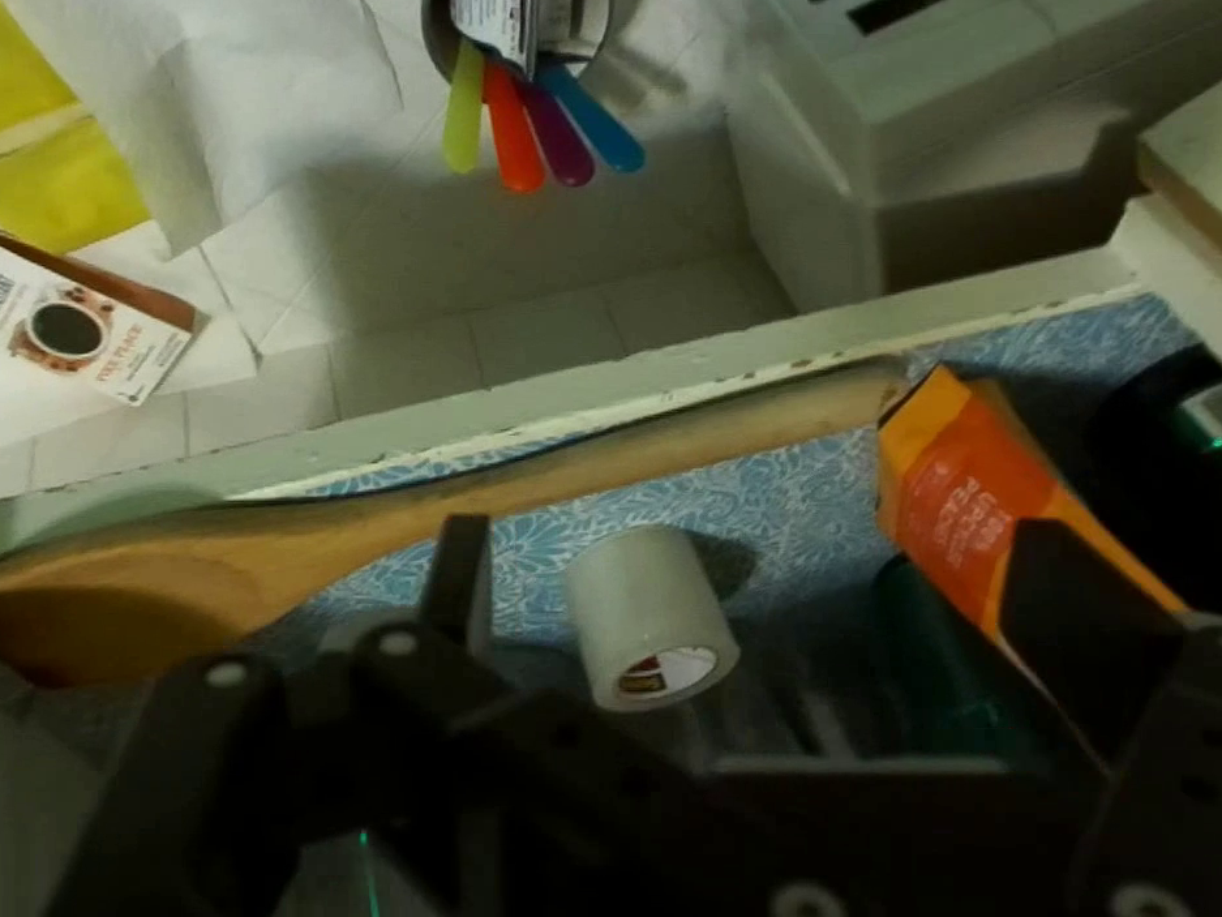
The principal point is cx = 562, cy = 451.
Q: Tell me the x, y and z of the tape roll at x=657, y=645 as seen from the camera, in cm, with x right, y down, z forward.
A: (3.3, 6.8, 33.7)
